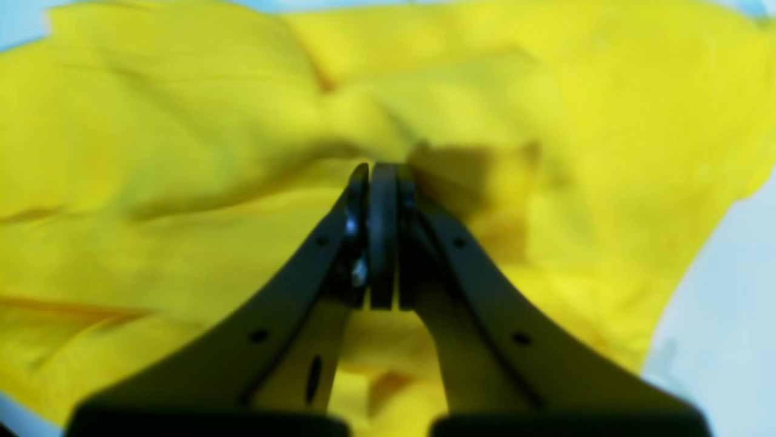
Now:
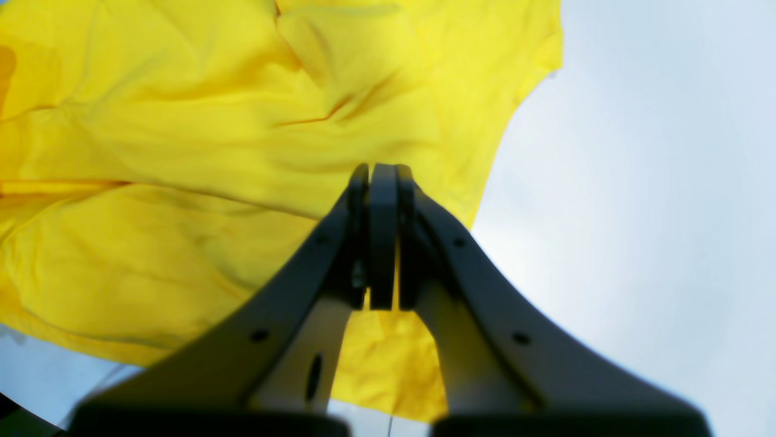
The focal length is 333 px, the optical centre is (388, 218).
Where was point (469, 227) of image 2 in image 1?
hidden
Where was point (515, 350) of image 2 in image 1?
on the gripper
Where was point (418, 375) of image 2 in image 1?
out of view
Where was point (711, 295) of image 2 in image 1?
out of view
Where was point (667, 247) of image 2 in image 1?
[764, 345]
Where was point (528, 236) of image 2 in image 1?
hidden
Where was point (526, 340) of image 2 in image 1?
on the gripper
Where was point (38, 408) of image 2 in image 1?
out of view
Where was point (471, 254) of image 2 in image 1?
on the gripper
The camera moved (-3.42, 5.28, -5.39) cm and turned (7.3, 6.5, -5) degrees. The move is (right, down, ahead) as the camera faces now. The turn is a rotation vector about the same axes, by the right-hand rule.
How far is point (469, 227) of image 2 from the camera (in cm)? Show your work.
Same point in image 1: hidden, so can't triangulate
Depth: about 17.7 cm
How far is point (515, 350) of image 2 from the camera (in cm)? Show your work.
Same point in image 1: it moves with the camera, so can't triangulate
Depth: about 5.5 cm
